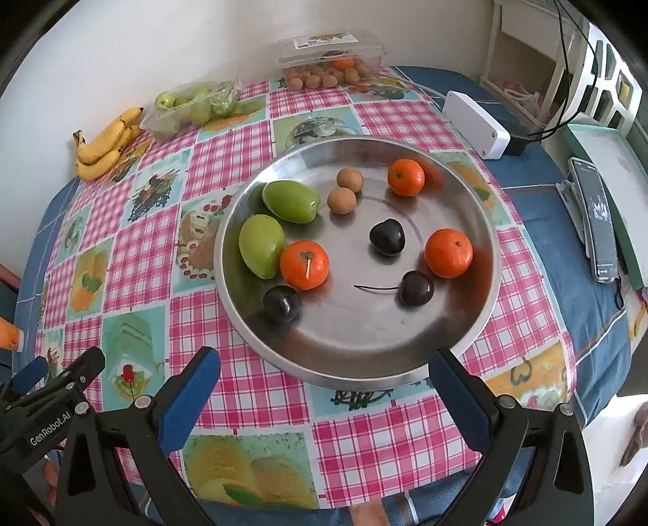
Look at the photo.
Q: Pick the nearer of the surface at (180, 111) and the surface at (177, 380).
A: surface at (177, 380)
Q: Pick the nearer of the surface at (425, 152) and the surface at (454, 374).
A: surface at (454, 374)
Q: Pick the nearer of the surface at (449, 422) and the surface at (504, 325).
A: surface at (449, 422)
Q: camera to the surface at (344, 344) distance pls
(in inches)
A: 7.0
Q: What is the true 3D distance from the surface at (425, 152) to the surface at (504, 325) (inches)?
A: 6.9
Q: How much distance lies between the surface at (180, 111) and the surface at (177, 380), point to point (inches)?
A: 15.9
